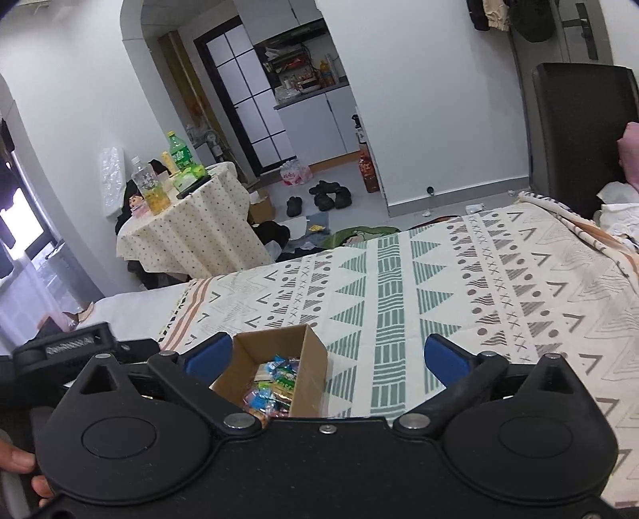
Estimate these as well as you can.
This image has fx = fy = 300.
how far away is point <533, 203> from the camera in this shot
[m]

That's 0.62 m.

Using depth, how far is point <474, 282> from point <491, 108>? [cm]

~126 cm

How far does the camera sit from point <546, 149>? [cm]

56 cm, roughly.

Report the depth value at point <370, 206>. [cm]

Estimated at 191 cm.

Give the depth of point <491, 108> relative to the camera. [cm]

Approximately 125 cm.

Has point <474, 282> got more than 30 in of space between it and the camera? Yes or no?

No.

